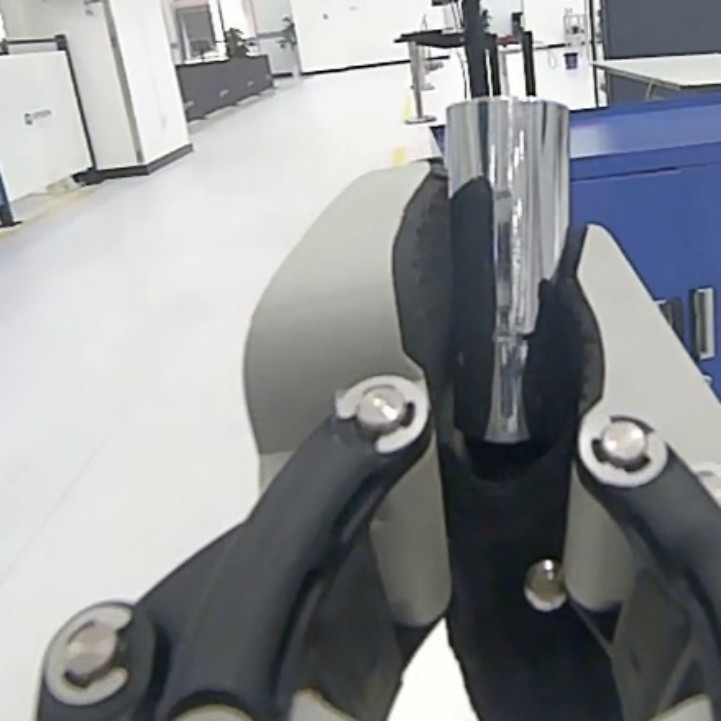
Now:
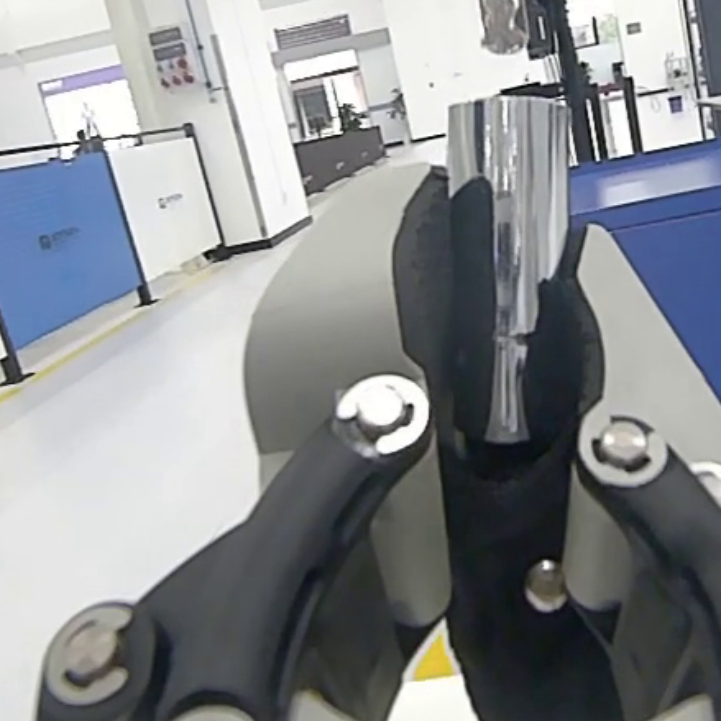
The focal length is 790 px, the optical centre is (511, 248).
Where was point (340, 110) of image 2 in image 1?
[226, 34]
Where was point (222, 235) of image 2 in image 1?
[94, 158]
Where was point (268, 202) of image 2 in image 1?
[146, 127]
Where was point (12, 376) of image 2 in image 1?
out of view
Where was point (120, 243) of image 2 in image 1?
out of view
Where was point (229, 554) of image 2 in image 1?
on the gripper
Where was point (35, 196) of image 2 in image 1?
out of view
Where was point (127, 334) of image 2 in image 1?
out of view
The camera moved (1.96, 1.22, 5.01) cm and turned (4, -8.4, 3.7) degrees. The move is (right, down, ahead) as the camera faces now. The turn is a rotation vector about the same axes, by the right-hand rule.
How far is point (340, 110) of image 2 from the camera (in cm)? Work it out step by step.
Match in image 1: (226, 34)
Lens distortion: small
Without the rotation = (226, 34) rotated by (-4, 8.4, -3.7) degrees = (344, 114)
Disparity in x = 344 - 340 = 4 px, too small to triangulate
Estimated depth ≈ 734.2 cm
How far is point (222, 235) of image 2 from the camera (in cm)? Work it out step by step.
Match in image 1: (94, 158)
Lens distortion: small
Without the rotation = (94, 158) rotated by (-4, 8.4, -3.7) degrees = (231, 239)
Disparity in x = 231 - 222 = 9 px, too small to triangulate
Estimated depth ≈ 609.4 cm
